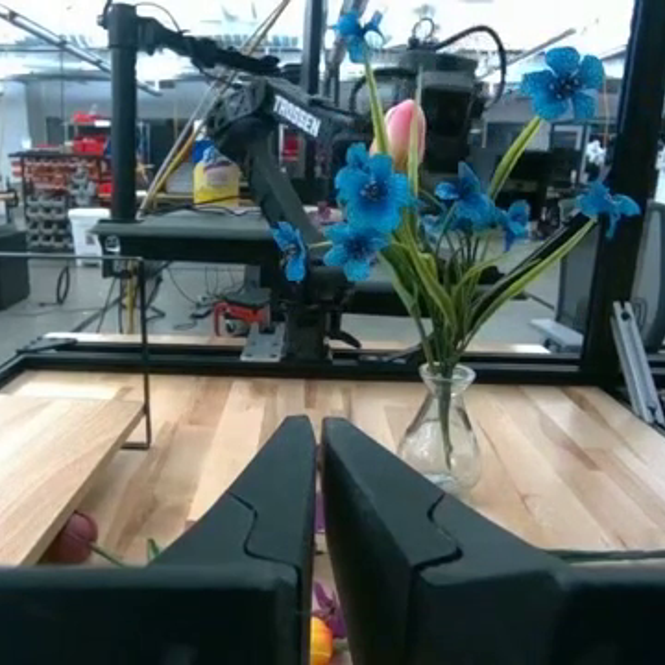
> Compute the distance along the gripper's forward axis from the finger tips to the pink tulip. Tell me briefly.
About 369 millimeters, forward only.
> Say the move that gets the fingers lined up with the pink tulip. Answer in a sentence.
I'd say 97 millimeters to the right and 62 millimeters up.
